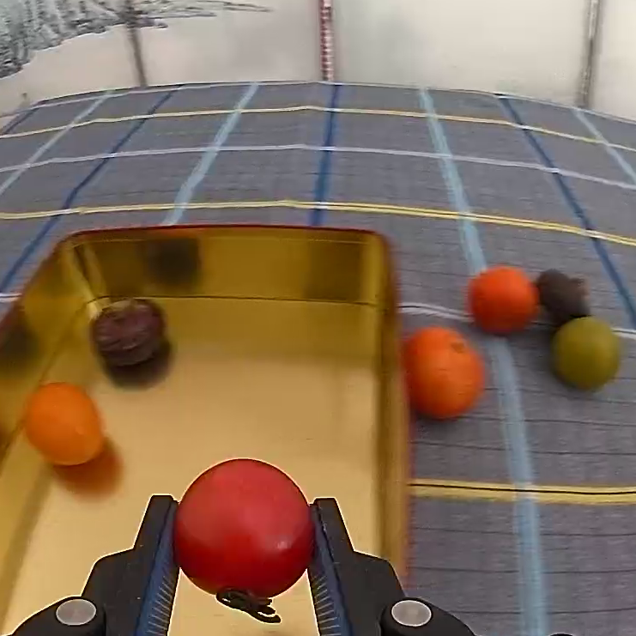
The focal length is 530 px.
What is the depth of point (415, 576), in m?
0.179
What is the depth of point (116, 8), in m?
0.960
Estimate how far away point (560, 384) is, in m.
0.230
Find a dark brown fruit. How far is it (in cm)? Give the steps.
Pixel: (130, 330)
Edge pixels: (92, 337), (165, 328)
Span in pixels = sqrt((165 - 92)^2 + (337 - 328)^2) = 74 px
Actual span: about 3.7 cm
Distance from the camera = focal length * actual span / span in pixels = 530 * 3.7 / 74 = 26.5 cm
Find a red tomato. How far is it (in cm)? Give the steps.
Pixel: (245, 527)
Edge pixels: (175, 521), (312, 533)
Span in pixels = sqrt((312 - 175)^2 + (533 - 521)^2) = 138 px
Actual span: about 2.8 cm
Distance from the camera = focal length * actual span / span in pixels = 530 * 2.8 / 138 = 10.8 cm
